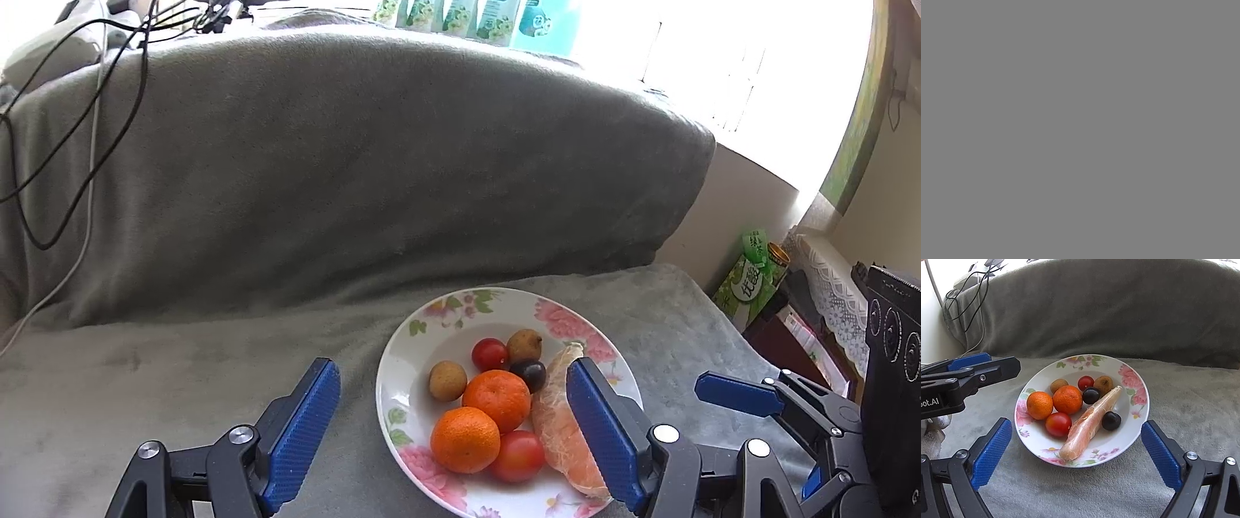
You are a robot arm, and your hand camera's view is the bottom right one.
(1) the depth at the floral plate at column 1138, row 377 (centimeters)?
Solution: 21.3 cm
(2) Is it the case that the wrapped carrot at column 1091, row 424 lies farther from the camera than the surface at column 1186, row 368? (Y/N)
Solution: N
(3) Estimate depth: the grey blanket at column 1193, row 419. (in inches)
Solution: 7.2 in
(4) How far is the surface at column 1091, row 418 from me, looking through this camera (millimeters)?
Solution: 177 mm
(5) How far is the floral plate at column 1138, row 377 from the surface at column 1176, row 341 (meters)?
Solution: 0.121 m
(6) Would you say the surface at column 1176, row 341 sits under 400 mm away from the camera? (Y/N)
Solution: Y
